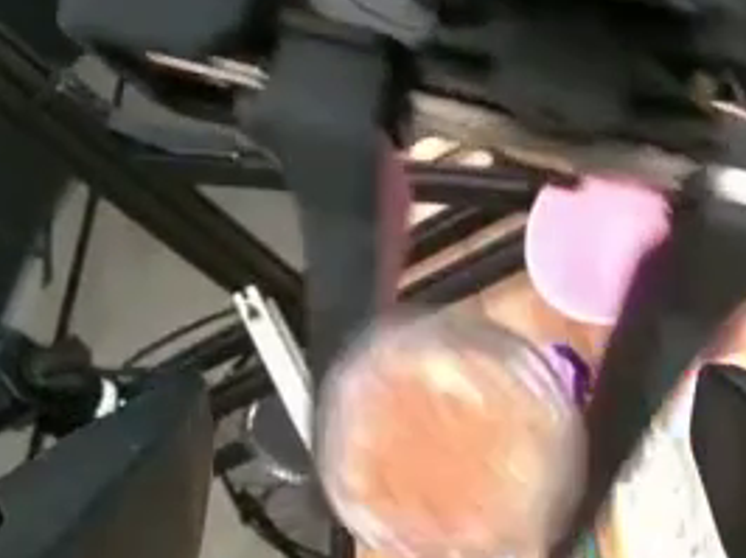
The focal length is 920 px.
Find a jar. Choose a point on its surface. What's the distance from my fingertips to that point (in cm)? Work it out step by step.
Where the fingertips would meet: pixel (475, 416), depth ≈ 10.9 cm
Jar: pixel (444, 433), depth ≈ 12.9 cm
Forward = object depth - fingertip depth = 12.9 - 10.9 = 2.0 cm
Right of the fingertips ≈ -0.2 cm
Down from the fingertips ≈ 0.6 cm
Straight-line distance = √(forward² + right² + down²) = √(2.0² + (-0.2)² + 0.6²) = 2.1 cm
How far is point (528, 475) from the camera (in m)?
0.129
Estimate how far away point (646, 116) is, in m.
0.161
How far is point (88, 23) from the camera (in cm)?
16.5
